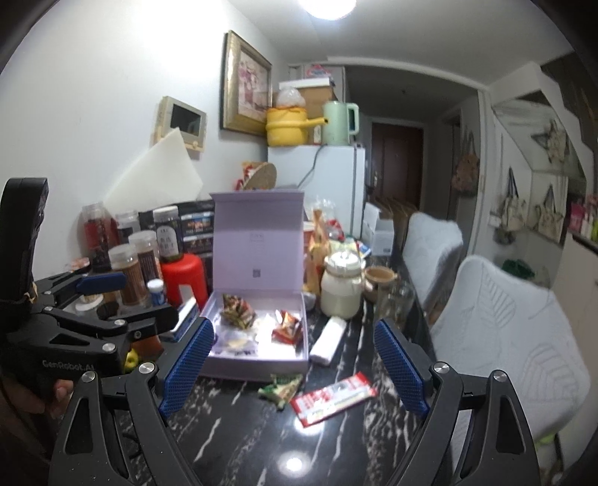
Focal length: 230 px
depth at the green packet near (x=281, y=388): 331 mm
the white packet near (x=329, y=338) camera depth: 446 mm
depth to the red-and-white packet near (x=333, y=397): 321 mm
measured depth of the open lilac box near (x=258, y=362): 347 mm
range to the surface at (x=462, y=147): 1742 mm
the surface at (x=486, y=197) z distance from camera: 1357 mm
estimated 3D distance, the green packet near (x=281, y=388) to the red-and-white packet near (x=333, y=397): 86 mm
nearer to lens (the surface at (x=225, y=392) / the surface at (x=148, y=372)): the surface at (x=148, y=372)
